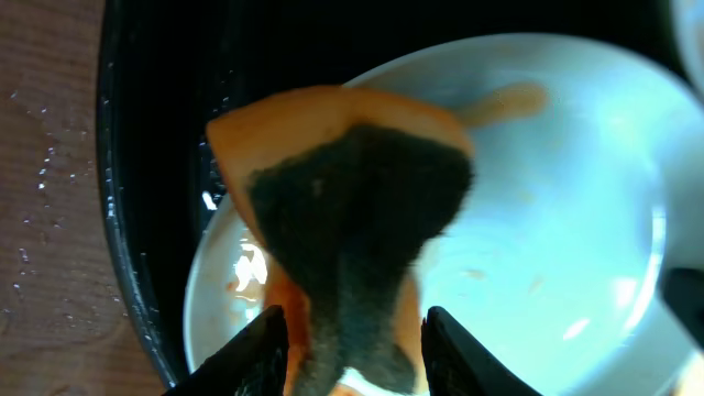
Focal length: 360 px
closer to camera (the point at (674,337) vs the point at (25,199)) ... the point at (25,199)
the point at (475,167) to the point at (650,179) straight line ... 2.6 in
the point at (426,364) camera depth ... 3.6 in
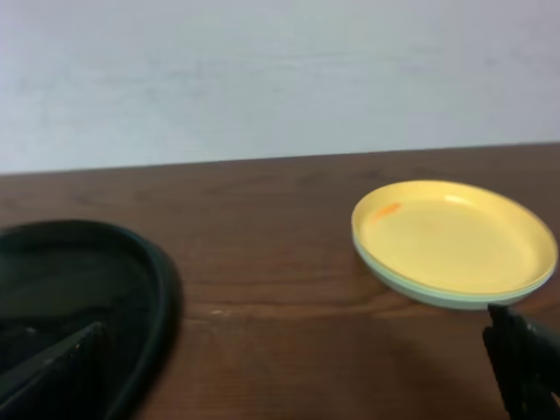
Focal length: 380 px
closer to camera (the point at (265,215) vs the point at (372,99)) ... the point at (265,215)
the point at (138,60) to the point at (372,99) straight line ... 13.7 in
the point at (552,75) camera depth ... 21.0 in
